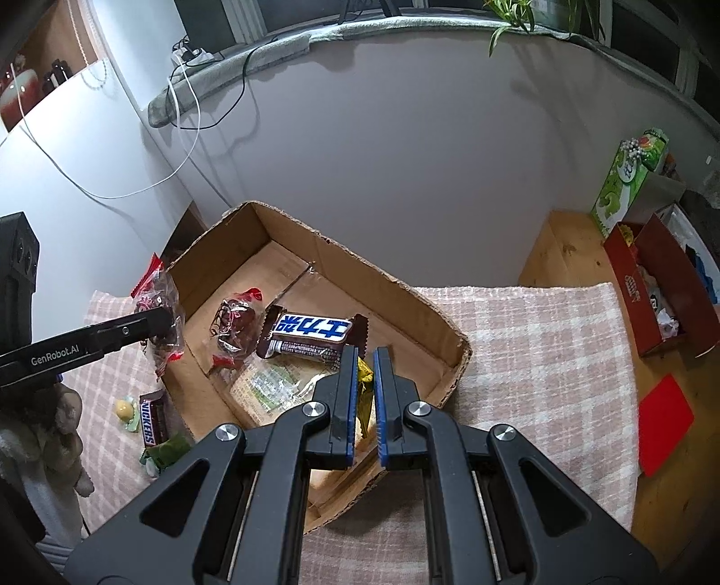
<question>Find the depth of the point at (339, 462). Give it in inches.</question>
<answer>2.6 in.</answer>
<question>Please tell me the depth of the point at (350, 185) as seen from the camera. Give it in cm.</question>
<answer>61.0 cm.</answer>
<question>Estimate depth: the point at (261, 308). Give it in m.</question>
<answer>0.231 m.</answer>
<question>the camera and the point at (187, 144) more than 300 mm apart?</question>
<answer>Yes.</answer>
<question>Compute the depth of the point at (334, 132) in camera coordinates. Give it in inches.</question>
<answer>19.5 in.</answer>
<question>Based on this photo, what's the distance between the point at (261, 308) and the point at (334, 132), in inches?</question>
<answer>16.6 in.</answer>
